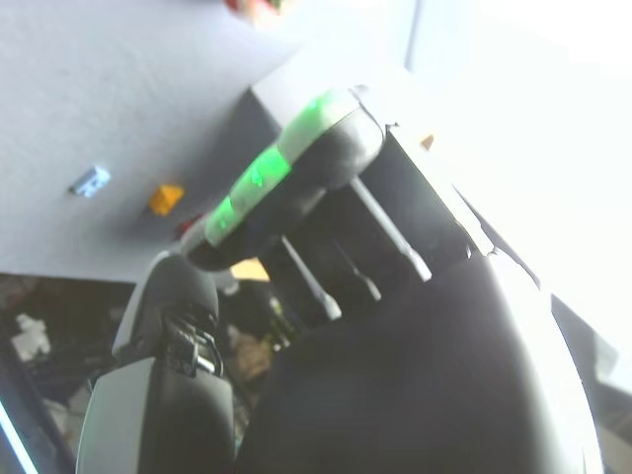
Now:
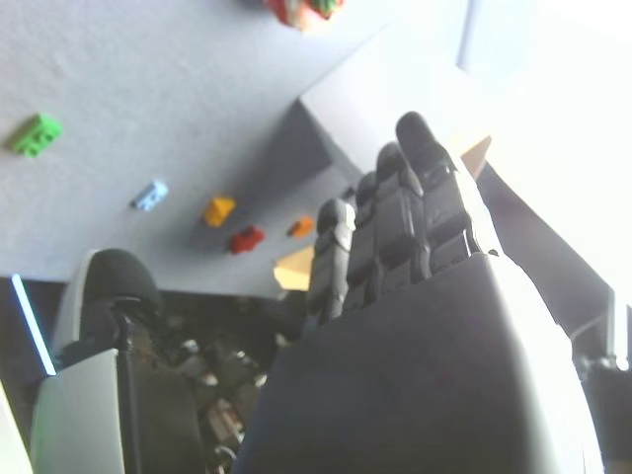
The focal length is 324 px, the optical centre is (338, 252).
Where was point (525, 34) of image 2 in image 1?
[465, 41]
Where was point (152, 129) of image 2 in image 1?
[94, 114]
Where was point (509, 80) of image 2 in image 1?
[450, 83]
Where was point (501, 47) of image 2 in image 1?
[444, 52]
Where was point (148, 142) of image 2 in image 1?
[89, 127]
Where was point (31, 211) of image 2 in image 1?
out of view
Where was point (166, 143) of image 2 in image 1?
[109, 128]
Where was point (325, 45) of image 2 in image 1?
[276, 39]
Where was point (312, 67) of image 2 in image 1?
[263, 59]
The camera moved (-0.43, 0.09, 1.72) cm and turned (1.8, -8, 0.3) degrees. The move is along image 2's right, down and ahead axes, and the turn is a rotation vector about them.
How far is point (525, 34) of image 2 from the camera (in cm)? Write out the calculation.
Match in image 1: (465, 41)
Lens distortion: small
Corrected for the turn = (465, 41) rotated by (-1.8, 8, -0.3) degrees = (516, 41)
Parallax in x = 516 - 525 = -9 px, too small to triangulate
Estimated depth ≈ 39.6 cm
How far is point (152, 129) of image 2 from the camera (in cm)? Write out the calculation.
Match in image 1: (94, 114)
Lens distortion: small
Corrected for the turn = (94, 114) rotated by (-1.8, 8, -0.3) degrees = (160, 138)
Parallax in y = 138 - 129 = 9 px, too small to triangulate
Estimated depth ≈ 29.4 cm
